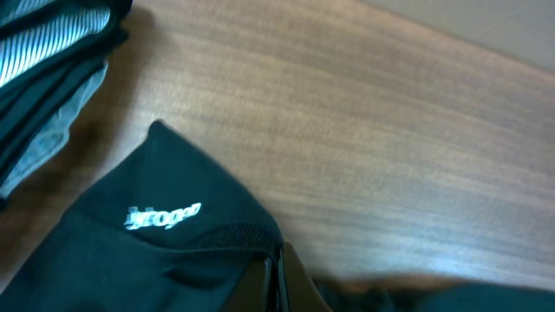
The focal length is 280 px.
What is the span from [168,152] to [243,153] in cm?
5.4

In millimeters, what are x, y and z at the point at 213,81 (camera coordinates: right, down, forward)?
(-52, -61, 227)

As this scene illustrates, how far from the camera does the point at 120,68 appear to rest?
211mm

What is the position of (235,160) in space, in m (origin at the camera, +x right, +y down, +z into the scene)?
(-0.033, 0.003, 0.215)

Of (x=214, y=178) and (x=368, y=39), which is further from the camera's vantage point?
(x=368, y=39)

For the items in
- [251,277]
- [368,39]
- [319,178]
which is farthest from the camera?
[368,39]

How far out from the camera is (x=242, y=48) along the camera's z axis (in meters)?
0.24

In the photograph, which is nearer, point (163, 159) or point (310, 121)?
point (163, 159)

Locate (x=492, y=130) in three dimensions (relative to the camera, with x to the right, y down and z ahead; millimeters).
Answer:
(223, -28, 291)

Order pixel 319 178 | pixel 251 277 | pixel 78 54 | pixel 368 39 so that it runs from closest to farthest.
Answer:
pixel 251 277 < pixel 78 54 < pixel 319 178 < pixel 368 39

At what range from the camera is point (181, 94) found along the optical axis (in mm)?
217

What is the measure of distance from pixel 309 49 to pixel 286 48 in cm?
2.2

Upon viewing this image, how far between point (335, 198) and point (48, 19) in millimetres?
217

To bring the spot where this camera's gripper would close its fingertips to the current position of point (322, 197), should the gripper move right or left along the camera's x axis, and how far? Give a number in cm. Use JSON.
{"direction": "right", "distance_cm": 3.6}

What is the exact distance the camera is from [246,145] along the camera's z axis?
8.66 inches

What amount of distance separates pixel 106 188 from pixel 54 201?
0.100 ft

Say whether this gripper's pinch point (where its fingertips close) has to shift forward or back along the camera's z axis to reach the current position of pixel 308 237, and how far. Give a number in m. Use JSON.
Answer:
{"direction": "forward", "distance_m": 0.118}

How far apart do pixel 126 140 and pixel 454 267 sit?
0.28 meters

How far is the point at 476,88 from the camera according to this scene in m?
0.30

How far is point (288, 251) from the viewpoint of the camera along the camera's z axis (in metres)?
0.08

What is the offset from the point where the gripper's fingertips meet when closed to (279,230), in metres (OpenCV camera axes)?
(0.002, 0.021, 0.114)

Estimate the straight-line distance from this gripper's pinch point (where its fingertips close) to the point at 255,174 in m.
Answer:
0.12

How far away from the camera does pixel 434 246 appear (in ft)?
0.79

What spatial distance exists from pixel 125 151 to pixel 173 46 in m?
0.09

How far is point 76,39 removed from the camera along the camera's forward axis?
0.536 feet

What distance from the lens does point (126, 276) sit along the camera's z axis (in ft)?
0.59

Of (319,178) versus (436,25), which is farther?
(436,25)
